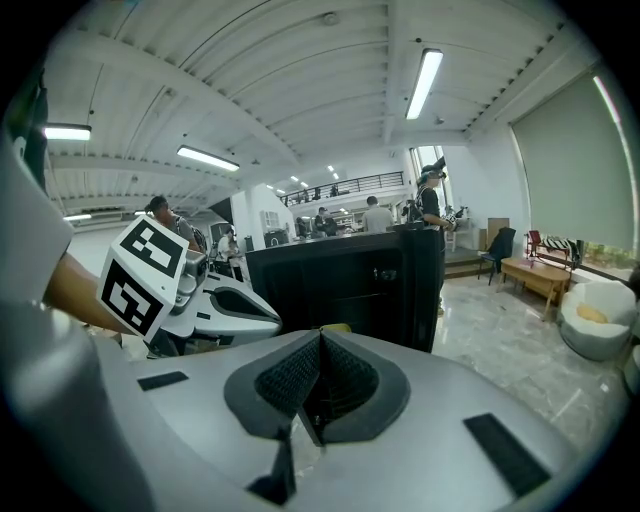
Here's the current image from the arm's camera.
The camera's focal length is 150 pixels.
<question>Could you check which is nearer to the camera, point (x=281, y=164) or point (x=375, y=143)?</question>
<answer>Point (x=375, y=143)</answer>
<question>Guess how far point (x=450, y=334) is from the lens.</question>
<answer>1.1 meters</answer>
<question>Depth reading at point (x=454, y=185)?</question>
<answer>3.0 meters</answer>
<question>What is the depth value of point (x=198, y=201)?</question>
<answer>4.2 meters</answer>
<question>Estimate the distance from the camera to point (x=227, y=196).</question>
<answer>4.1 meters</answer>
<question>point (x=197, y=290) further than 0.3 meters from cam
Return a boolean.</question>
<answer>False</answer>
<question>What's the 3D distance point (x=281, y=164) to point (x=454, y=185)?</question>
<answer>4.5 meters</answer>
